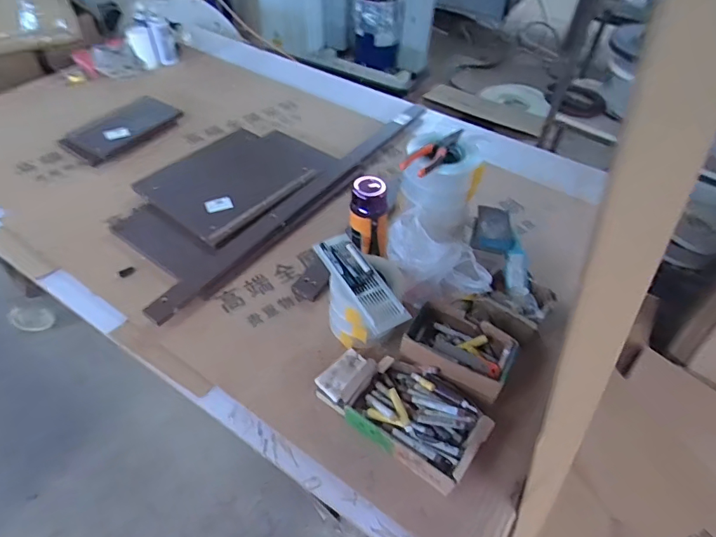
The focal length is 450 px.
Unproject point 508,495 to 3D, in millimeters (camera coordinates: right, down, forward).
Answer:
(255, 383, 759)

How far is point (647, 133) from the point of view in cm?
56.1

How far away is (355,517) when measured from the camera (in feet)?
2.34

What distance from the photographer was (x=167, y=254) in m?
1.05

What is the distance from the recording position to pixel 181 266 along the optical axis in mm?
1029

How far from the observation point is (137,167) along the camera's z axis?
1.25 metres

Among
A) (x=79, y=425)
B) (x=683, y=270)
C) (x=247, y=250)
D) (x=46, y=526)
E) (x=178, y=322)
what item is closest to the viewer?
(x=178, y=322)

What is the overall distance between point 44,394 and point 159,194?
87.4cm

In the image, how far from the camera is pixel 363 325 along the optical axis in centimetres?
83.7

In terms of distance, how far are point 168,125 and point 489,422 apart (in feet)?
4.09

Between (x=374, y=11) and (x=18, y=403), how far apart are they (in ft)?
8.23

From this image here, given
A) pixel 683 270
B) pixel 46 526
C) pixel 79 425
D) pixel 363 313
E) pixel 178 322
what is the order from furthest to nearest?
1. pixel 683 270
2. pixel 79 425
3. pixel 46 526
4. pixel 178 322
5. pixel 363 313

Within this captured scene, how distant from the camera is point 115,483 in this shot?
1.27 meters

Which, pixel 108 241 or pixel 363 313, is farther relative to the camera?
pixel 108 241

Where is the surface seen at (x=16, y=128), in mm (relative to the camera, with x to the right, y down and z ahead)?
(-1336, -548, 1758)

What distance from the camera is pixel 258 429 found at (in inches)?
31.63

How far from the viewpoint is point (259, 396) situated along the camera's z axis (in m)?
0.84

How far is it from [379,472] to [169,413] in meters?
0.85

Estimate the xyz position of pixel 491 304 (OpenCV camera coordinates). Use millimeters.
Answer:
(270, 72, 906)

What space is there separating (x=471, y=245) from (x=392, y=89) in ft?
6.88

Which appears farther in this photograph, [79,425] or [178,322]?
[79,425]

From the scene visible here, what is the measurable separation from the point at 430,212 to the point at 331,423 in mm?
451

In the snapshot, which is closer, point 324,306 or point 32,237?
point 324,306
